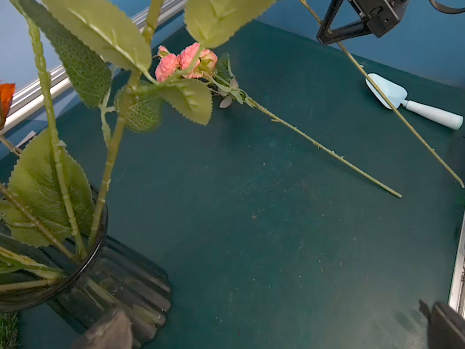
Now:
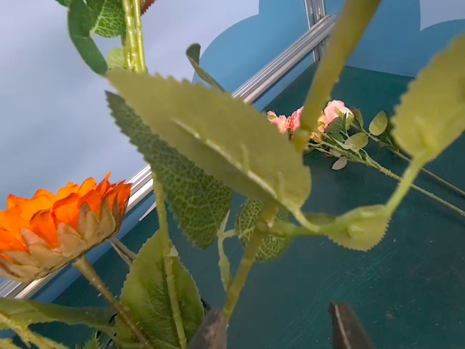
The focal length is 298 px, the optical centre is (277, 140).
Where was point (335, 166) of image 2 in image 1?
[222, 104]
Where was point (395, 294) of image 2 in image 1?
[260, 201]
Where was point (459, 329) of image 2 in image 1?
[300, 220]
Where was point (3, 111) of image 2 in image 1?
out of view
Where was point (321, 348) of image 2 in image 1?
[198, 243]
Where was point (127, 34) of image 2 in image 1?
out of view
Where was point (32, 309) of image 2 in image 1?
out of view
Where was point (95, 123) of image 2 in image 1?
out of view
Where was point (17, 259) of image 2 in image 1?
out of view
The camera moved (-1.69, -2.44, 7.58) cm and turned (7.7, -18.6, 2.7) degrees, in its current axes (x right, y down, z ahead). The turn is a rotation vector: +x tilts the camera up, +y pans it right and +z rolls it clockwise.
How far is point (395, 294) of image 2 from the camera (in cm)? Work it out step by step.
In image 1: (260, 201)
Lens distortion: small, but non-square pixels can throw off triangulation
Estimated depth ≈ 36.2 cm
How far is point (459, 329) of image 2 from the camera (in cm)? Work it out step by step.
In image 1: (300, 220)
Lens distortion: small, but non-square pixels can throw off triangulation
Estimated depth ≈ 32.4 cm
